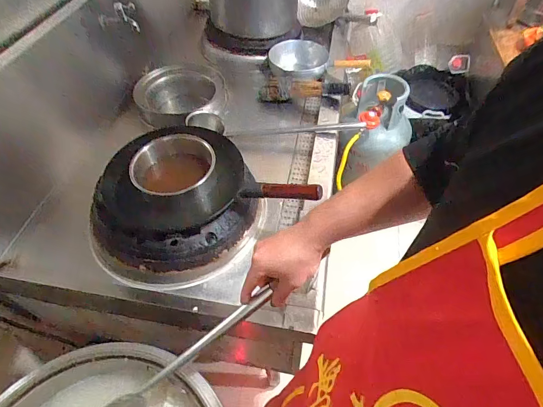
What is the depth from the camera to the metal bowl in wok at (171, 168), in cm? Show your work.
Opposite edges: (128, 165), (214, 165)
True size parallel to the image plane ≈ 21.6 cm
Apparent size = 214 - 128 = 86 px
Focal length ≈ 350 px
Distance = focal length · true size / apparent size = 350 · 21.6 / 86 = 87.9 cm
